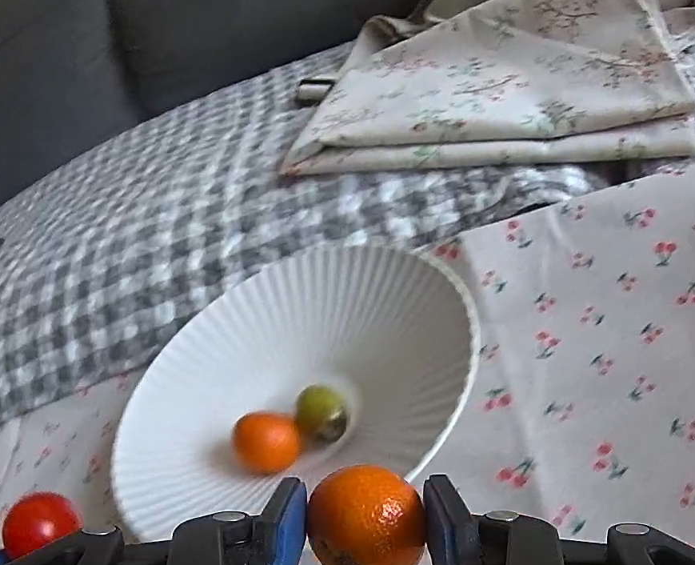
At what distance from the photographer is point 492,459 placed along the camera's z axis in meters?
0.265

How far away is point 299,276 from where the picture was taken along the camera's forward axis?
0.388 meters

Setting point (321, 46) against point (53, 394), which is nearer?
point (53, 394)

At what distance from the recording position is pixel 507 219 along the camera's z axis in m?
0.357

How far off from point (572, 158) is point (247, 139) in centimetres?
33.3

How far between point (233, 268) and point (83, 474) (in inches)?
7.20

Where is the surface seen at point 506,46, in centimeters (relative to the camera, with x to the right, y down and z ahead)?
(13.7, -21.0, 48.3)

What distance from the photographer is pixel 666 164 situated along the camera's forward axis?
34.5cm

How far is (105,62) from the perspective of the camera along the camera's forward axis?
87.5cm

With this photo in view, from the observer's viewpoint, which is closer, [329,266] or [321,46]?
[329,266]

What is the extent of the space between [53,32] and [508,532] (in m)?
1.037

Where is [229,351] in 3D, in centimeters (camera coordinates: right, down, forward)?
(-7.6, 4.4, 37.7)

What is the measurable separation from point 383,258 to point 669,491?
209 millimetres

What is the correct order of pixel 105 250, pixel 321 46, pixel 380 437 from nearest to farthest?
1. pixel 380 437
2. pixel 105 250
3. pixel 321 46

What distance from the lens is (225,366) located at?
0.371m

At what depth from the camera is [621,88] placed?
38.1 centimetres

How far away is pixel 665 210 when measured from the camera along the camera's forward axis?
1.039 feet

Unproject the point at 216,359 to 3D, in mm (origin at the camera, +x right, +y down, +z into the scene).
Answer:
(-84, 48, 374)

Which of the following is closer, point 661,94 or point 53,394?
point 661,94

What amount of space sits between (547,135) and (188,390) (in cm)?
28.9

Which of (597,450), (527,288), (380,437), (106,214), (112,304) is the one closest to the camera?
(597,450)

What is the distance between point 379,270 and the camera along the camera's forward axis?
0.357m

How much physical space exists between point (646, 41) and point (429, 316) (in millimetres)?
287
